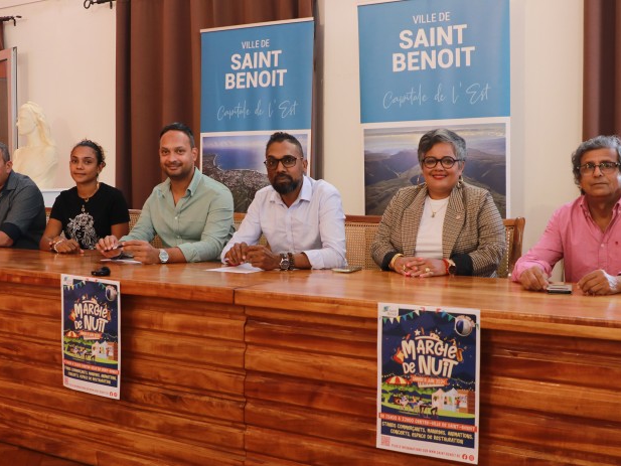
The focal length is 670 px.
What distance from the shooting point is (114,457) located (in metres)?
2.04

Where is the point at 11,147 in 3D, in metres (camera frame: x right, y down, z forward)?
(-2.61, -0.75, 5.83)

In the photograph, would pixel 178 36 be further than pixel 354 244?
Yes

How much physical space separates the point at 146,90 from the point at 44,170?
1045 mm

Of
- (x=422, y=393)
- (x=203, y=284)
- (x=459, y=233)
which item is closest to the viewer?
(x=422, y=393)

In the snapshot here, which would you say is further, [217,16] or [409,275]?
[217,16]

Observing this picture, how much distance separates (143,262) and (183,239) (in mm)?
531

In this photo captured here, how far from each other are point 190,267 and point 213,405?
726mm

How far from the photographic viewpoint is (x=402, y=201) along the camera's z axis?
264 centimetres

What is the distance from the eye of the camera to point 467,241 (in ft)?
8.14

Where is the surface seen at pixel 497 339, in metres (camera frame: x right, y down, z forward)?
(0.42, 0.24, 1.49)

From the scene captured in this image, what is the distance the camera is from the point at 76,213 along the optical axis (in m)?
3.31

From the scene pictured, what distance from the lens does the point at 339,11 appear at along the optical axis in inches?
169

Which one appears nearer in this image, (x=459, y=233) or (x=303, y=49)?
(x=459, y=233)

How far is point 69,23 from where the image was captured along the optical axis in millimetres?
5622

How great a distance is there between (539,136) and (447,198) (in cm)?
147

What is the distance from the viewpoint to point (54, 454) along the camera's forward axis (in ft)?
7.18

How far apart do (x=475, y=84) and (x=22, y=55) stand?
421 centimetres

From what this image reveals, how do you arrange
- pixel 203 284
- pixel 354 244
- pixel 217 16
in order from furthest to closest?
pixel 217 16, pixel 354 244, pixel 203 284

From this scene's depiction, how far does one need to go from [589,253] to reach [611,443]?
98cm

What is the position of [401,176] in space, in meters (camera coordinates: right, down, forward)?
(0.55, -0.34, 4.02)

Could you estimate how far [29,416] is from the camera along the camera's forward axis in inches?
88.3

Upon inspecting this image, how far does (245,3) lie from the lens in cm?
445
